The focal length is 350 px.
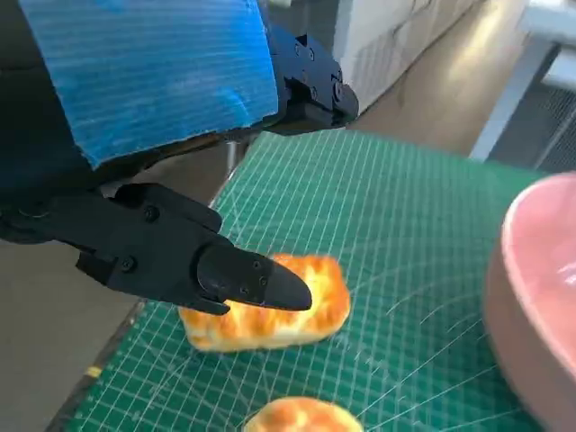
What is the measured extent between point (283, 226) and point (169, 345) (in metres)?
0.14

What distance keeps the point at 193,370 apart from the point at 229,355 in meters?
0.02

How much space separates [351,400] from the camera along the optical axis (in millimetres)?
223

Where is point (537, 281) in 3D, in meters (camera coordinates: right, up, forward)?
(0.198, -0.050, 0.276)

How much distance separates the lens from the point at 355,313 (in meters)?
0.27

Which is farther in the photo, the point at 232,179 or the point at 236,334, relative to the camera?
the point at 232,179

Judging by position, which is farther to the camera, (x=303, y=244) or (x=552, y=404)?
(x=303, y=244)

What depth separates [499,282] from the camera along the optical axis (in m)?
0.20

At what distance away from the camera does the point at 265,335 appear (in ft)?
0.74

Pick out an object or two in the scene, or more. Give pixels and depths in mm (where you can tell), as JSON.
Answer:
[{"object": "rectangular bread", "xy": [271, 310]}, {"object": "round bun", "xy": [301, 417], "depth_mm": 177}]

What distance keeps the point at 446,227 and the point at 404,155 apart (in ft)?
0.37

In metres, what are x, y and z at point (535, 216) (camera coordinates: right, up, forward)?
(0.185, 0.001, 0.261)

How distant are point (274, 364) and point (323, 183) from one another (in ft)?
0.63

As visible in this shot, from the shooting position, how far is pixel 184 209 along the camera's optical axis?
9.9 cm

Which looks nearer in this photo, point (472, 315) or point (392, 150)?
point (472, 315)

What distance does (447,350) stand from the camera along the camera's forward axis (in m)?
0.25

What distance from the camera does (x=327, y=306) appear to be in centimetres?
23.1

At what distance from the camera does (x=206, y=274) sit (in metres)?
0.09
